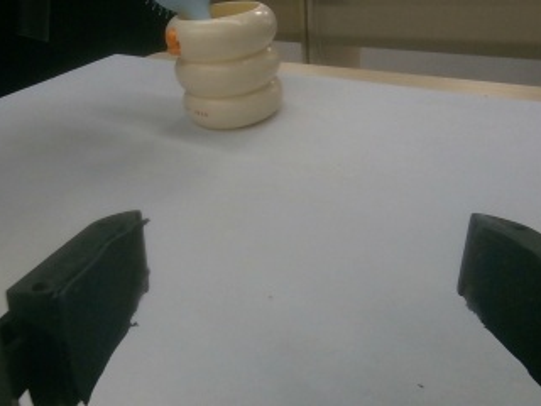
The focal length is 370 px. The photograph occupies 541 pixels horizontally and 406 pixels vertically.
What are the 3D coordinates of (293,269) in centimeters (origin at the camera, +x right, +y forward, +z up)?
(1.3, 21.3, -3.9)

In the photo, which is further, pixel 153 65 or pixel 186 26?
pixel 153 65

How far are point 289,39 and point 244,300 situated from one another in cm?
184.4

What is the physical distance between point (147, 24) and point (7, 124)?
46.7 centimetres

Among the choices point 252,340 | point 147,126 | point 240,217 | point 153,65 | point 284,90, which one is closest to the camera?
point 252,340

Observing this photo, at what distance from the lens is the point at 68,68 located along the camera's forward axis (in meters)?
0.677

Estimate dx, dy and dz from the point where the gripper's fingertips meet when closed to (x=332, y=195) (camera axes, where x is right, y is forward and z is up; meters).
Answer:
(0.036, 0.151, 0.014)

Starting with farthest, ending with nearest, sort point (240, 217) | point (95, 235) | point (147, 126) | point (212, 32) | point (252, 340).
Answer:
point (147, 126)
point (212, 32)
point (240, 217)
point (252, 340)
point (95, 235)

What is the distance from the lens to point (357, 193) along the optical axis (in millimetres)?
263

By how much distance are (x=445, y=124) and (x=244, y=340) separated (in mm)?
267

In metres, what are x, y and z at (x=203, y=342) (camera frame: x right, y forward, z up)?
(-0.033, 0.181, -0.069)

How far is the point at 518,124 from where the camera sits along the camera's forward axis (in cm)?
31.8

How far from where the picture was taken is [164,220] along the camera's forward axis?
0.259 metres

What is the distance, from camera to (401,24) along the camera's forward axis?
5.064 feet

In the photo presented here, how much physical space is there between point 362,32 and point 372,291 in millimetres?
1701

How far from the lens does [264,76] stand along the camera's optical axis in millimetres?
341

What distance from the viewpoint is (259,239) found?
23.5 cm

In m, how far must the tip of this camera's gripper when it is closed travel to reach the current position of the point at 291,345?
0.087

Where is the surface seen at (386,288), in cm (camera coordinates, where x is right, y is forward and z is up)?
(6.2, 19.6, -4.6)

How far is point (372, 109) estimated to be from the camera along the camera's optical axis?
0.367 m

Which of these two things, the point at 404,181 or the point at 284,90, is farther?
the point at 284,90

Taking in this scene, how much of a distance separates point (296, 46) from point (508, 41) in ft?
2.964

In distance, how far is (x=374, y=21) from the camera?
5.220 ft

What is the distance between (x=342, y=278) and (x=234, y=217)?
88 mm

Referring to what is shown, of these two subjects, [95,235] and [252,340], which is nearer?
[95,235]

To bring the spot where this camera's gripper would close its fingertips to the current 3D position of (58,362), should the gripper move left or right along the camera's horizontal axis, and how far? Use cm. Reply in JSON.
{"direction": "left", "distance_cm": 4.3}

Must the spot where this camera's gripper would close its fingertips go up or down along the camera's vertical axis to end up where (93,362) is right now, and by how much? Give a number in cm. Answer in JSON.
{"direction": "down", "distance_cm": 2.1}
